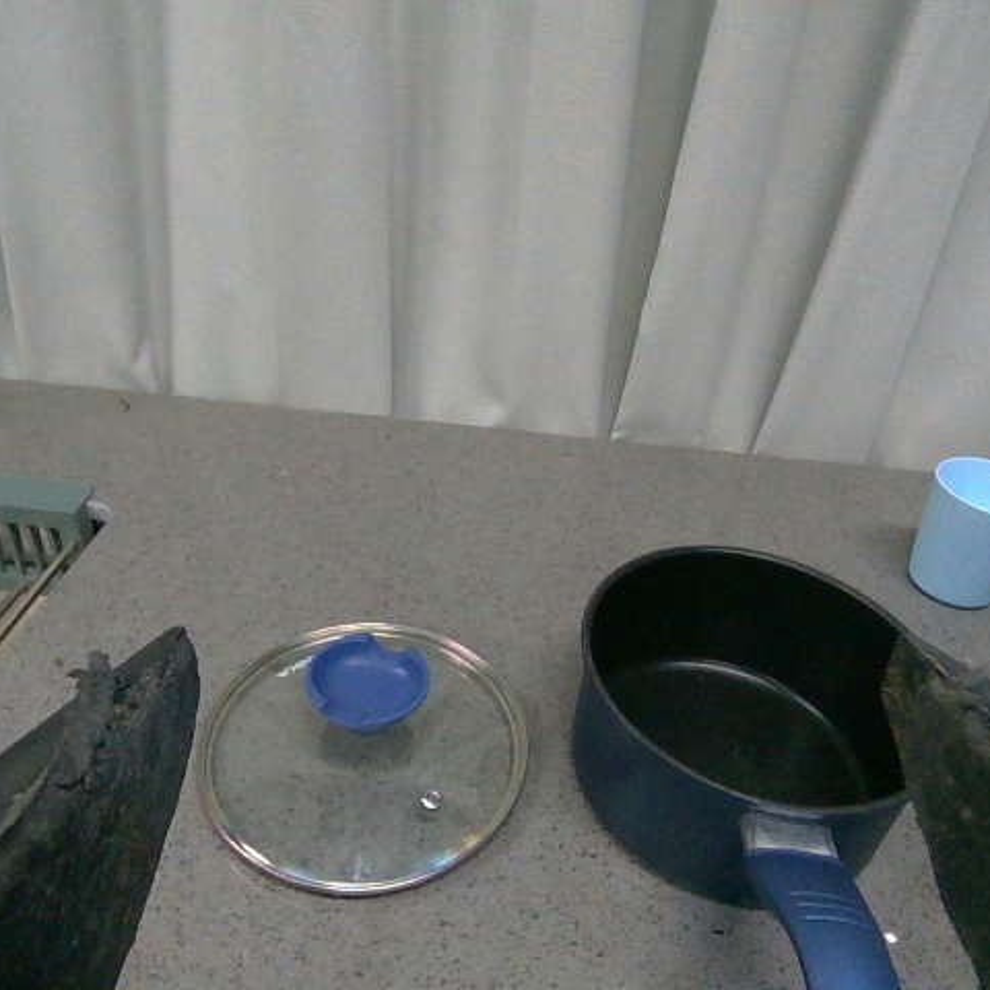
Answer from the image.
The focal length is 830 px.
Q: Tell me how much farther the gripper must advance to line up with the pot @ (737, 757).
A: approximately 0.23 meters
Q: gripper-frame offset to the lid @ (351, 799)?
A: left 0.06 meters, down 0.26 meters, forward 0.20 meters
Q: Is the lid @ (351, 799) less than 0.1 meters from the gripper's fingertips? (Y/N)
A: N
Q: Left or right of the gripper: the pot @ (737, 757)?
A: right
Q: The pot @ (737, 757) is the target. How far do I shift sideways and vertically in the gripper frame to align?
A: right 0.14 meters, down 0.26 meters
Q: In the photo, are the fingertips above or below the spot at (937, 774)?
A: above
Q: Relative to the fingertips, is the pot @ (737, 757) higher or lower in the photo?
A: lower
